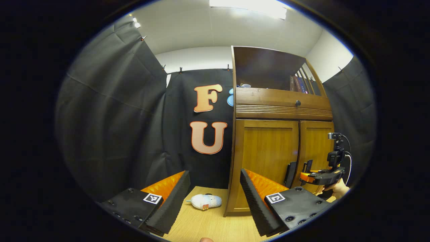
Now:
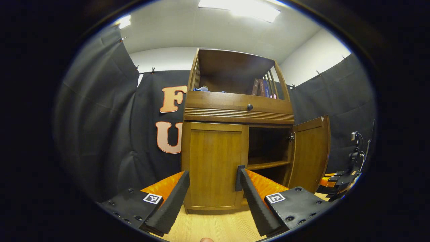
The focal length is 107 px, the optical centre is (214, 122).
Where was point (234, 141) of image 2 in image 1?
[286, 138]
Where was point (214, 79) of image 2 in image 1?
[249, 76]
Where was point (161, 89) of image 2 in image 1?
[193, 89]
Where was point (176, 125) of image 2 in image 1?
[213, 124]
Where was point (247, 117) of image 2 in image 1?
[295, 113]
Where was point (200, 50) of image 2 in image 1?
[234, 47]
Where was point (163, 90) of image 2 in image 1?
[195, 89]
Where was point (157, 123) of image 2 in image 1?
[191, 123]
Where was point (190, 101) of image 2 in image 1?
[241, 98]
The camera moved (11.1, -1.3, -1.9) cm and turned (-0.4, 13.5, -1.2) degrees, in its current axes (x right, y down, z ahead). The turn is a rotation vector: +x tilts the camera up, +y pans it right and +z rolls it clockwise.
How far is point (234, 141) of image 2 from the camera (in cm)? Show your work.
In image 1: (286, 138)
Lens distortion: too large to triangulate
Depth by eye ≈ 42.9 cm
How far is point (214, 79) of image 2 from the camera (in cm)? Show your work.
In image 1: (249, 76)
Lens distortion: too large to triangulate
Depth by eye ≈ 89.7 cm
